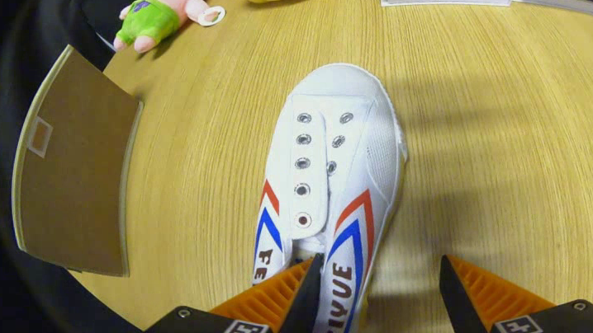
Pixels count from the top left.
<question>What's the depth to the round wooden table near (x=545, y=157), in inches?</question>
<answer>Depth: 5.9 inches.</answer>
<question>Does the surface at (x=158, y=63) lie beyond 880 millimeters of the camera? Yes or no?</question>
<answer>No.</answer>
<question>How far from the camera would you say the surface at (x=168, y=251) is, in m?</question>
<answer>That's 0.272 meters.</answer>
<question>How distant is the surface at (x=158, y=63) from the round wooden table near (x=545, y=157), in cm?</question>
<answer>Best guess: 57.8 centimeters.</answer>
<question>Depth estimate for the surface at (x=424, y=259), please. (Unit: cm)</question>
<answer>About 17.3 centimeters from the camera.</answer>
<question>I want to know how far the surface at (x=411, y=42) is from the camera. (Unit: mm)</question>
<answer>233 millimeters.</answer>
